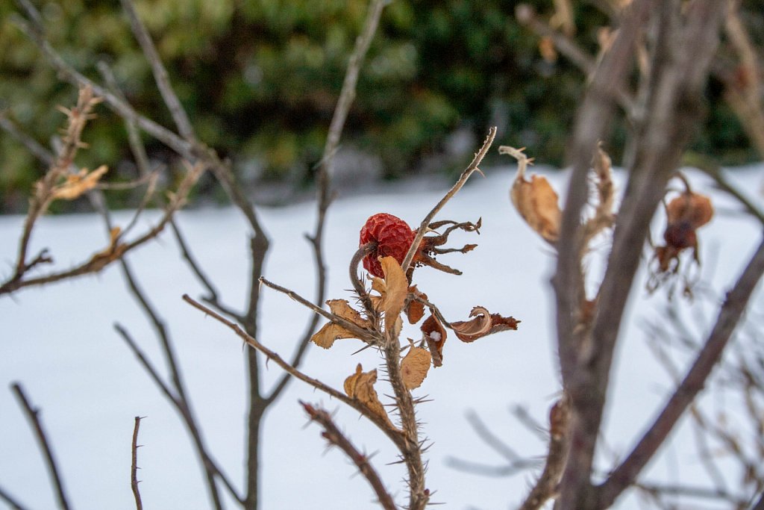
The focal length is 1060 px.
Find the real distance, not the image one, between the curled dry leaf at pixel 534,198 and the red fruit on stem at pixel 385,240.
7.2 cm

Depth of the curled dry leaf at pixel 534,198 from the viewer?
37.3 cm

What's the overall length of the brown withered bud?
4.2 cm

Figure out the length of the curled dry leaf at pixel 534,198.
3.8 cm

